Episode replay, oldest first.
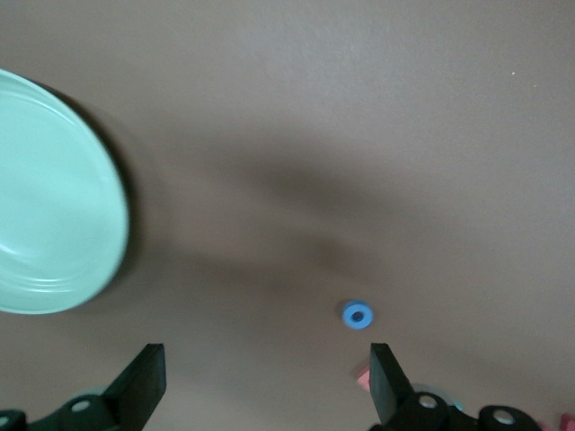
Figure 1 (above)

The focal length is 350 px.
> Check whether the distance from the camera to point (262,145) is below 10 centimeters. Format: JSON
{"result": false}
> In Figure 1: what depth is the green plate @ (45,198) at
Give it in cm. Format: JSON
{"result_cm": 29.1}
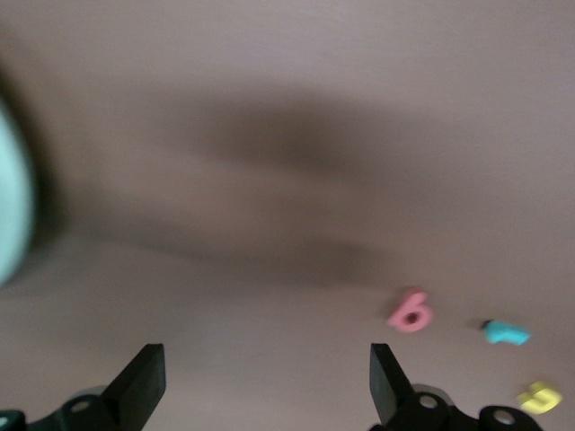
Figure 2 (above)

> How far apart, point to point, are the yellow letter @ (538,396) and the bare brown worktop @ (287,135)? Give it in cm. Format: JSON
{"result_cm": 28.9}
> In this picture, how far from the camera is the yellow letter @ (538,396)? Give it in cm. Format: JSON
{"result_cm": 27.9}
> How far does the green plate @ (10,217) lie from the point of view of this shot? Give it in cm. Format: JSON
{"result_cm": 20.2}
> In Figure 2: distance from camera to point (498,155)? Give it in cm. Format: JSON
{"result_cm": 20.2}
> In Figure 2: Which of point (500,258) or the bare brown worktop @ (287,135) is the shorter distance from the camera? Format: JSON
{"result": "bare brown worktop @ (287,135)"}
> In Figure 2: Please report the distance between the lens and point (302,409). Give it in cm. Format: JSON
{"result_cm": 29.6}
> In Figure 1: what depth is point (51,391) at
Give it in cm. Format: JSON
{"result_cm": 36.1}
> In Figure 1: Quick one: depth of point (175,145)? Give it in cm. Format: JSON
{"result_cm": 27.5}
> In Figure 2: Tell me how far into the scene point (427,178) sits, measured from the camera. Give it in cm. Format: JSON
{"result_cm": 20.8}
